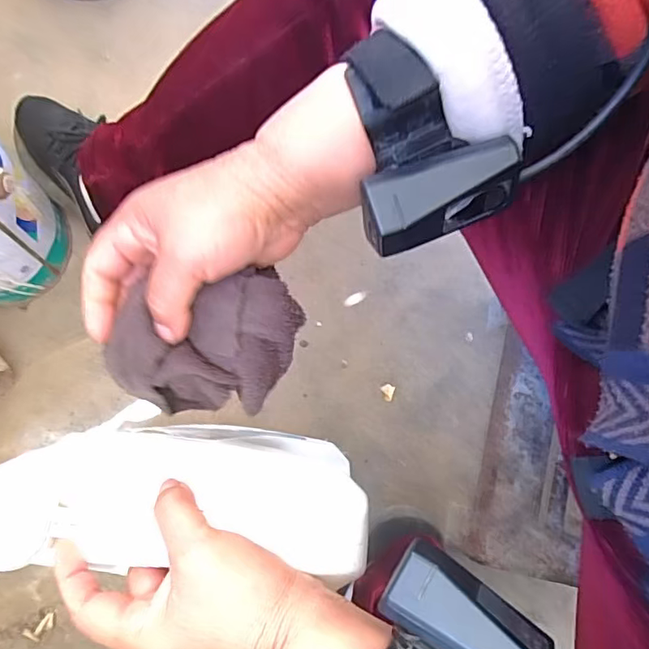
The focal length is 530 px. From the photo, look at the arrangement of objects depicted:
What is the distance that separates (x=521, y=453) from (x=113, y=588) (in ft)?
1.106

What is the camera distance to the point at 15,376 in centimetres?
54.4

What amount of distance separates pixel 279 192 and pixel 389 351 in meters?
0.348

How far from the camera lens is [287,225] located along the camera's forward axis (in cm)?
27.2

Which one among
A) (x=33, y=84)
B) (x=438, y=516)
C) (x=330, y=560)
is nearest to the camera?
(x=330, y=560)

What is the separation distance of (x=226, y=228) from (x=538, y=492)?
349mm

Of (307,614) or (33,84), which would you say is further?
(33,84)

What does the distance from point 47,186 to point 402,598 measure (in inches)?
21.99

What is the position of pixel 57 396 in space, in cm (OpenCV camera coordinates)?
(-29.0, 7.8, 54.6)

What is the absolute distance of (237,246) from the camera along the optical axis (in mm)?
251

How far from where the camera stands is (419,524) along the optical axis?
48.0 cm

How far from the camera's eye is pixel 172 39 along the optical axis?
2.197ft

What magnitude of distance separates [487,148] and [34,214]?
1.445 ft

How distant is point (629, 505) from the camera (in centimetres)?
18.7

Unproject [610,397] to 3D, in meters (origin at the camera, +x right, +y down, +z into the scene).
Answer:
(0.102, 0.027, 0.198)

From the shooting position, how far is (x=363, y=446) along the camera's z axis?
544 millimetres

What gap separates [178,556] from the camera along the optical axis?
22.0cm

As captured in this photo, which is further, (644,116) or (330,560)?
(644,116)

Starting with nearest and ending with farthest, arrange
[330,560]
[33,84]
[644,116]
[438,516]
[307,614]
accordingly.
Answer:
[307,614], [330,560], [644,116], [438,516], [33,84]

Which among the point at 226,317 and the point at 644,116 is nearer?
the point at 226,317

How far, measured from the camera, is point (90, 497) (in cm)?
28.2

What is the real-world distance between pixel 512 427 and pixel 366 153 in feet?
0.964

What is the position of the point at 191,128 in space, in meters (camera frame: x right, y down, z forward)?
(-0.102, -0.147, 0.413)
